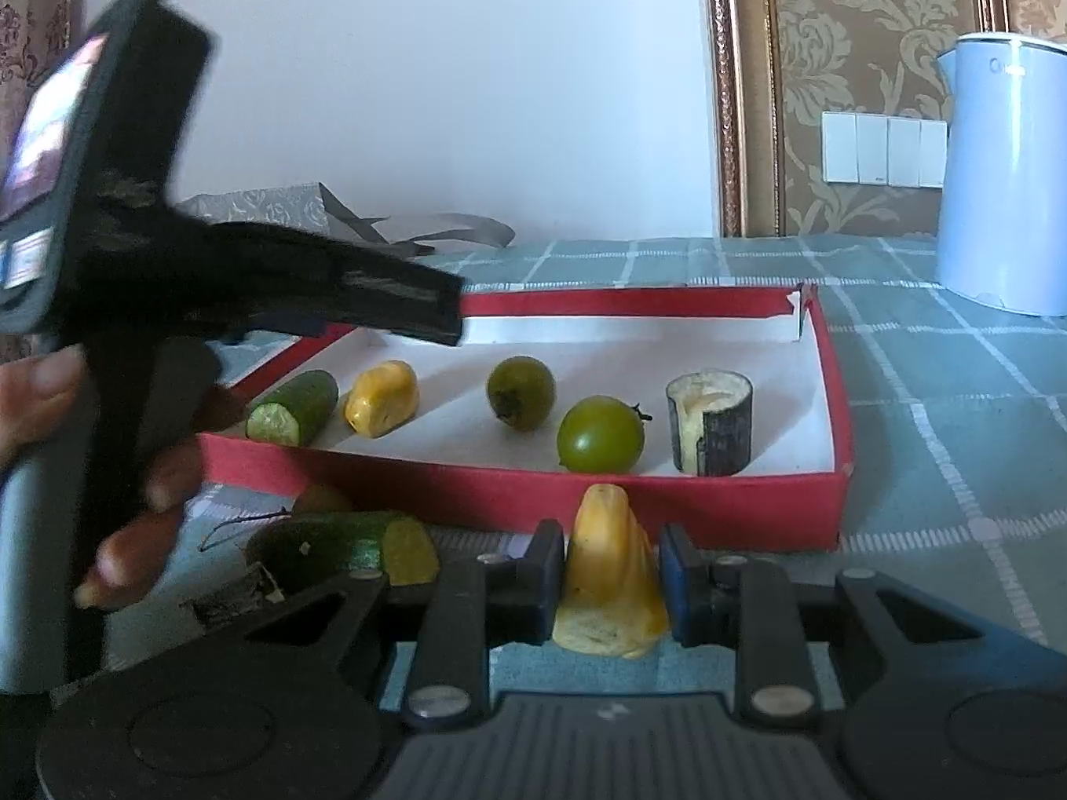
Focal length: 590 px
Q1. Tallying items from right to left across the image, does the dark cylindrical chunk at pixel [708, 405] get tallied before the pale blue kettle?
A1. no

Q2. To help a person at the camera spot the pale blue kettle, should I tell them it's right or left of the dark cylindrical chunk?
A2. right

Q3. Would the camera flash's light be stronger by the time it reached the pale blue kettle than at the dark cylindrical chunk?
A3. no

Q4. In OpenGL-style texture coordinates with v = 0 at the bottom of the image, which has the smaller v, the dark cylindrical chunk or the pale blue kettle?
A4. the dark cylindrical chunk

